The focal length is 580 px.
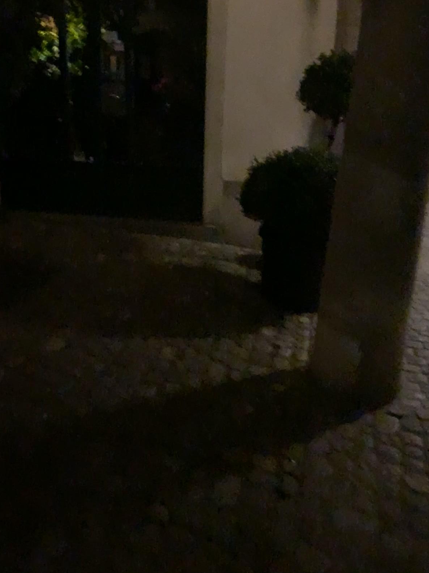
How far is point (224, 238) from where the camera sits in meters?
4.74

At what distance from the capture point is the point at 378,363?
2.60m

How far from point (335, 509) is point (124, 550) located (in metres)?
0.74

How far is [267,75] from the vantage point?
4.24 metres

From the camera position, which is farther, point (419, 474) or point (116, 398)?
point (116, 398)

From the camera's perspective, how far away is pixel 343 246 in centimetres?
252

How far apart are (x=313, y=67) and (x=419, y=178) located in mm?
1771

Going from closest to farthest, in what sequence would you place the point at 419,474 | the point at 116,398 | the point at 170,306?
the point at 419,474 < the point at 116,398 < the point at 170,306

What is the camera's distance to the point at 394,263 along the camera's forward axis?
244cm

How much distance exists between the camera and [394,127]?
2270 millimetres

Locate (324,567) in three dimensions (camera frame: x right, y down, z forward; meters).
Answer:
(0.33, 0.85, 1.80)

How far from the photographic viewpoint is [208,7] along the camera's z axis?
4168 millimetres

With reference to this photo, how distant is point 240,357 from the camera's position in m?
3.03

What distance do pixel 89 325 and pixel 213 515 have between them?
154 centimetres

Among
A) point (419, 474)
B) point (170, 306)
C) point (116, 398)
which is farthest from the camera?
point (170, 306)

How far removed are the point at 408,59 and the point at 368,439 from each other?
153cm

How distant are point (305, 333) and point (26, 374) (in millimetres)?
1561

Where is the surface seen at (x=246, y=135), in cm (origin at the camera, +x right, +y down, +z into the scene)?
(24, -116, 442)

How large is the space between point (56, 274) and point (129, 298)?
0.64 meters

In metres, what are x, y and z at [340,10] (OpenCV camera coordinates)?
(0.89, -1.93, 4.00)

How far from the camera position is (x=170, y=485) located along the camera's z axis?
6.87ft

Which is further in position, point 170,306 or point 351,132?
point 170,306
